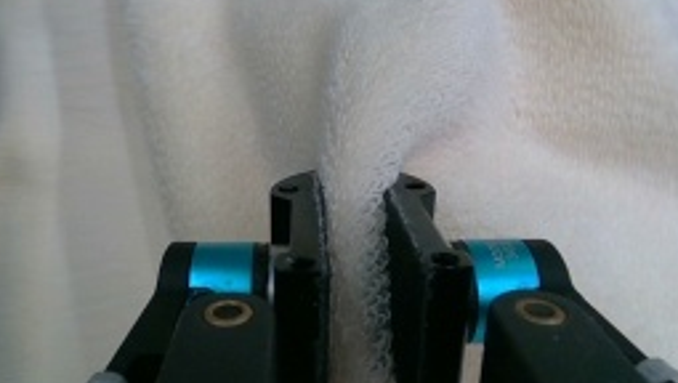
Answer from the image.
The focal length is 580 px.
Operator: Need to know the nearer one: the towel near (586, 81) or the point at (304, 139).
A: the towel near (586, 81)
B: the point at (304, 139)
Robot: B: the point at (304, 139)
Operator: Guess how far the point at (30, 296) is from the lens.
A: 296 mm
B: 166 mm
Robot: B: 166 mm
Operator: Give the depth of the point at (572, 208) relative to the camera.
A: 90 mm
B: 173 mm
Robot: B: 173 mm
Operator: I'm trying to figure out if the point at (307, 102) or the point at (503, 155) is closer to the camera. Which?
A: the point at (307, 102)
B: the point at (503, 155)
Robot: A: the point at (307, 102)
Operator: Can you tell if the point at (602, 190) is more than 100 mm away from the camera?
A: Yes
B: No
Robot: A: Yes
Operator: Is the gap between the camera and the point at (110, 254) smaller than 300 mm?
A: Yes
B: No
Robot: A: Yes
